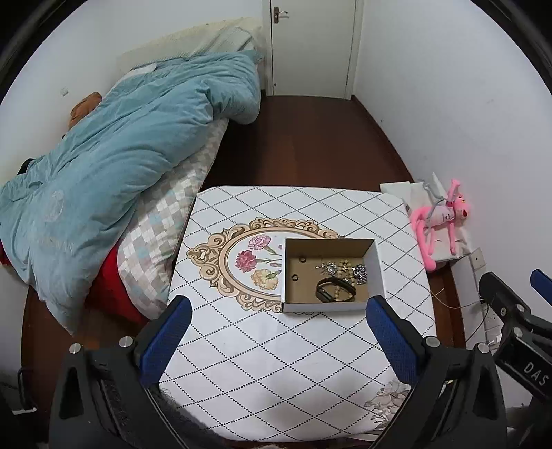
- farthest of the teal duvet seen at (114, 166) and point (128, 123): point (128, 123)
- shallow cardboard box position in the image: (376, 273)
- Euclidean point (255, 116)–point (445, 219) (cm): 109.7
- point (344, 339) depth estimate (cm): 34.1
